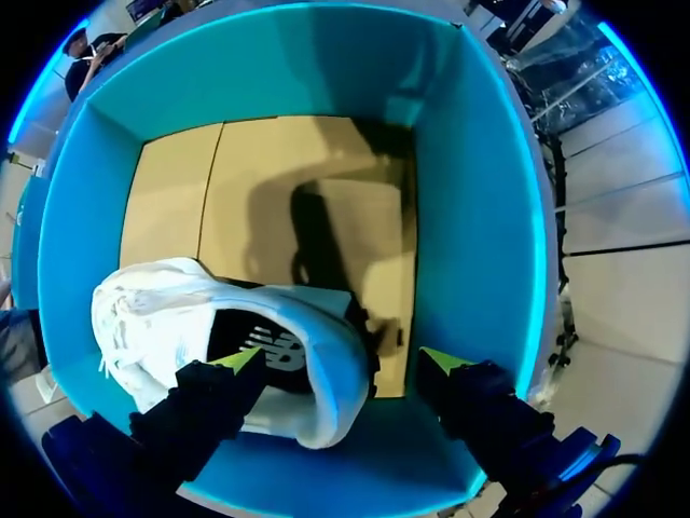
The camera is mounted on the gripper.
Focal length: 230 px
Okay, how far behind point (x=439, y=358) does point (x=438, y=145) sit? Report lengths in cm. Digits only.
6.3
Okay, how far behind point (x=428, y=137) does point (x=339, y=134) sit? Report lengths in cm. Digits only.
3.4
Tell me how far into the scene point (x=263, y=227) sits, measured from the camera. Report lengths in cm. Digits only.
19.7
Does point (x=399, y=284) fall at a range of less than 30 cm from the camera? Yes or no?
Yes
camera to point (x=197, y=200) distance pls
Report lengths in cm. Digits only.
19.6
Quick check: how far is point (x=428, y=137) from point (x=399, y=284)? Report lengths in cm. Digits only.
13.6
